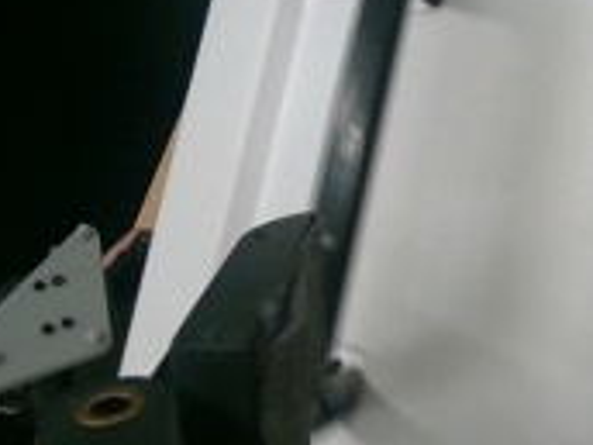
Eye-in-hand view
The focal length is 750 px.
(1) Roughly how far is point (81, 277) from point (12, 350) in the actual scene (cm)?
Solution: 3.6
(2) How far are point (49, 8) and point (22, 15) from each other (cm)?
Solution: 3.6
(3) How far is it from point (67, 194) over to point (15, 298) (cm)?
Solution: 86.5
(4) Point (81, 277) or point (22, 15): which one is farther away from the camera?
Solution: point (22, 15)
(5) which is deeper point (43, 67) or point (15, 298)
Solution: point (43, 67)
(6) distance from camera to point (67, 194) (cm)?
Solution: 115.0
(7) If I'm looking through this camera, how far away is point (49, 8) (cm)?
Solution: 107.9
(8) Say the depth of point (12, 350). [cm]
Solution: 30.1
